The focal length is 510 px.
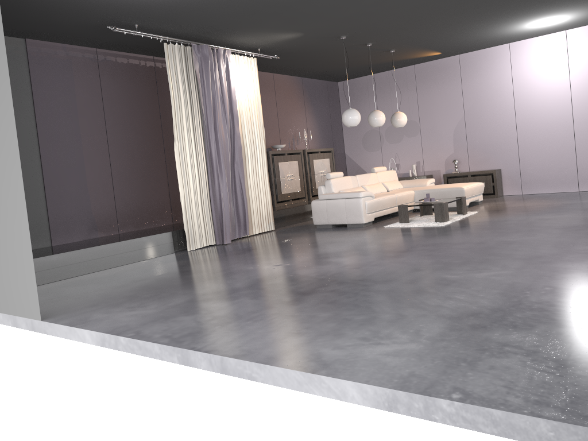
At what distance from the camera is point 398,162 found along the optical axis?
460 inches

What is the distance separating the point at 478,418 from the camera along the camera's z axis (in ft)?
6.15

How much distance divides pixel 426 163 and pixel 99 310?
867cm

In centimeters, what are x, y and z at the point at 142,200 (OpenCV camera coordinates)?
(-232, 8, 780)

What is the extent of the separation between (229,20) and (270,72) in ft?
12.1

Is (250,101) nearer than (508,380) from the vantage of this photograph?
No

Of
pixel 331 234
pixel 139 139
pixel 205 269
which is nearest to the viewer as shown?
pixel 205 269

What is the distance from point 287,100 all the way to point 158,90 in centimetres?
337

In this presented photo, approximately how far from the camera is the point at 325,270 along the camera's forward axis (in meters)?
4.66

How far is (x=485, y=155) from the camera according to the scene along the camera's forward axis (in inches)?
413

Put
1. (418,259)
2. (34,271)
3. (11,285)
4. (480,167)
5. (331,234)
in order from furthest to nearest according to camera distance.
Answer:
(480,167)
(331,234)
(418,259)
(11,285)
(34,271)

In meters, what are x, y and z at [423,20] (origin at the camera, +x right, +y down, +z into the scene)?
(1.96, -2.64, 7.68)

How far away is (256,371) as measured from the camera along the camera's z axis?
8.34 ft

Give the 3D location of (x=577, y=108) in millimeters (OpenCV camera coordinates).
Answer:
(5239, -1611, 9402)

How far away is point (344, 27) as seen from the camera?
7.60m

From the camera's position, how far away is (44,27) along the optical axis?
6208 millimetres

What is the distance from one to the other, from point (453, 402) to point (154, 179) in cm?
676

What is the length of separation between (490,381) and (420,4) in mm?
5921

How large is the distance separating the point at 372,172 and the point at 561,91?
3.86m

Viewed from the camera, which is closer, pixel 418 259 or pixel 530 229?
pixel 418 259

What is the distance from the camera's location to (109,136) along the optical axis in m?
7.42

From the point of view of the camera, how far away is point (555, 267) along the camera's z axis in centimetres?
384

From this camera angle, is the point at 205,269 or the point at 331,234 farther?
the point at 331,234
